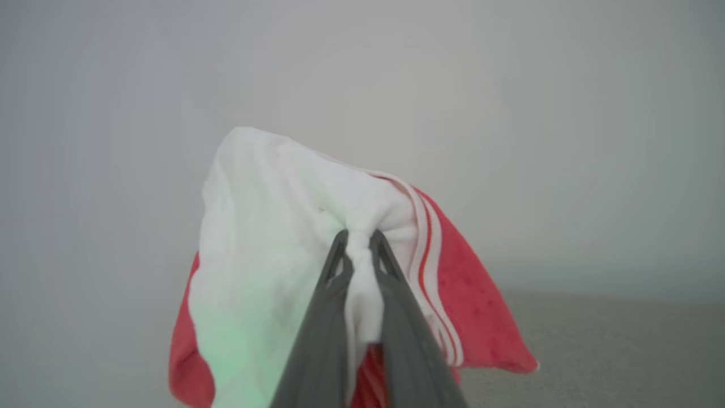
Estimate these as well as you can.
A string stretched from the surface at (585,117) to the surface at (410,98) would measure 9.6 inches.
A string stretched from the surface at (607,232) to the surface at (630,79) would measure 10.1 inches.
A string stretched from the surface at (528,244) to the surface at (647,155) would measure 8.7 inches.
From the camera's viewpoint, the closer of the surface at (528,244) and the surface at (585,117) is the surface at (585,117).
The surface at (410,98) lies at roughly 16.4 inches from the camera.
